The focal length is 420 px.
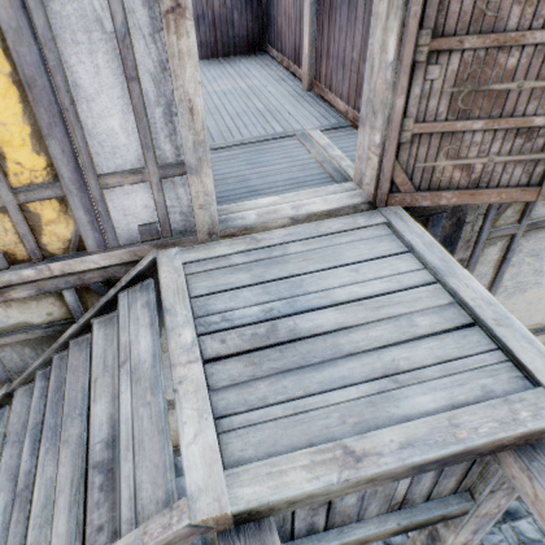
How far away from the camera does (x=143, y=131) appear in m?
2.42

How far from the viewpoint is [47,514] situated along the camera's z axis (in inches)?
89.8

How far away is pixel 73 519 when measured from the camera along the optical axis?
2.12 meters

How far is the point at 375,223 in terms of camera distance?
3.11m

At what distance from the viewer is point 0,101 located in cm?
211

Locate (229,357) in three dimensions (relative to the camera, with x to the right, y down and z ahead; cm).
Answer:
(-24, 45, 225)

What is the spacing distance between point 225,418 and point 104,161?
170cm

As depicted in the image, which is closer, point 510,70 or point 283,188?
point 510,70

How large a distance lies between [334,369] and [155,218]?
1592 millimetres

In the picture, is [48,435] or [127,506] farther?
[48,435]

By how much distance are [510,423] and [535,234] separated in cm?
287

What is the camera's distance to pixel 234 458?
1850 mm

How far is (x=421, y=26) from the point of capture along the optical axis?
243 cm

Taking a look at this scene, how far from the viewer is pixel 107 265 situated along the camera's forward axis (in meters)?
2.93

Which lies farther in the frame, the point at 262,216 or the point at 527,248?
the point at 527,248

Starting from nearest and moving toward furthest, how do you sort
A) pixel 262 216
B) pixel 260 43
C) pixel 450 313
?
pixel 450 313, pixel 262 216, pixel 260 43

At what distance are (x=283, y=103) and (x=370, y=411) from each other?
14.3 feet

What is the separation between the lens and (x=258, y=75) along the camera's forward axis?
6251 millimetres

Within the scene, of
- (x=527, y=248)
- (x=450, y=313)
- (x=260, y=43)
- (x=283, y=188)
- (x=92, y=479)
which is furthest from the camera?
(x=260, y=43)

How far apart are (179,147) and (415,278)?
5.60 ft

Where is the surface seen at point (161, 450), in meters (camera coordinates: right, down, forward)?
(-0.55, 0.86, 2.01)

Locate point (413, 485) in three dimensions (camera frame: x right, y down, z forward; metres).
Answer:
(0.70, 1.08, 2.24)

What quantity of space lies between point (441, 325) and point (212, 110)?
4.06 meters
